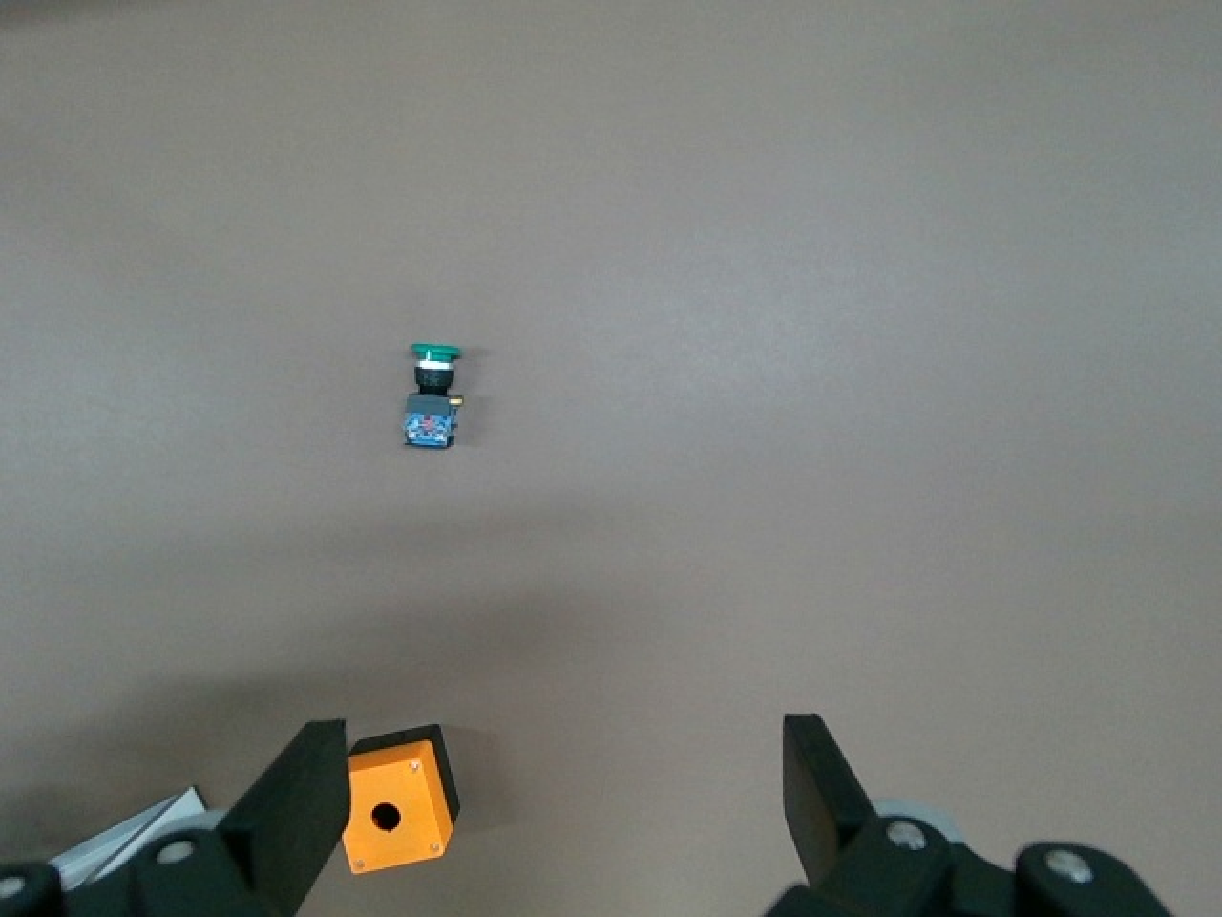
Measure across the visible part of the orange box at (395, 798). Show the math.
True span ≈ 9.8 cm
Endpoints: (382, 735), (409, 862)
Span in pixels = √((409 − 382)² + (862 − 735)²) = 130 px
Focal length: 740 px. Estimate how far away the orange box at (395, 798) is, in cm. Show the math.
Depth = focal length × true span / span in pixels = 740 × 9.8 / 130 = 55.8 cm
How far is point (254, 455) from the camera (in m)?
0.591
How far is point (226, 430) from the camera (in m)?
0.589
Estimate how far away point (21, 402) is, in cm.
58.6
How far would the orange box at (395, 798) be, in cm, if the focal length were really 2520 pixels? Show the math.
Depth = focal length × true span / span in pixels = 2520 × 9.8 / 130 = 190.0 cm
